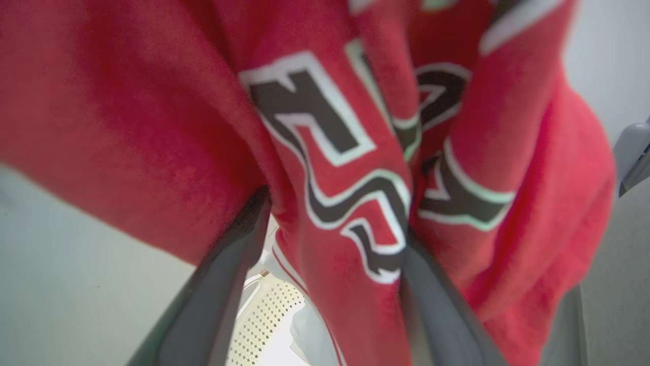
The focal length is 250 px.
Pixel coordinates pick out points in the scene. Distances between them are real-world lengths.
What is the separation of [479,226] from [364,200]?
0.107 feet

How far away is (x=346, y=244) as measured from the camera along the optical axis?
0.247 ft

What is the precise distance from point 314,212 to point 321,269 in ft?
0.08

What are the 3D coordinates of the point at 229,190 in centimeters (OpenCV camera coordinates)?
(-3.3, 0.3, 8.7)

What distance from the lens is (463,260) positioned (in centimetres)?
7.3

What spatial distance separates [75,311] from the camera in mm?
591

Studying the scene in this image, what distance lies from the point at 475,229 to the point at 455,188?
13mm

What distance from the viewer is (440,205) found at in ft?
0.23

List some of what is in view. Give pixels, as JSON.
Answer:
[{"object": "basket", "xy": [264, 315]}]

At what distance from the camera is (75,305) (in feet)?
1.96

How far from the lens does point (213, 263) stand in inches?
2.70

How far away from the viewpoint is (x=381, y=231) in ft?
0.23

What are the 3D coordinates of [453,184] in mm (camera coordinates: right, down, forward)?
(36, 1, 67)

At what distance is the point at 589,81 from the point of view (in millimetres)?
443
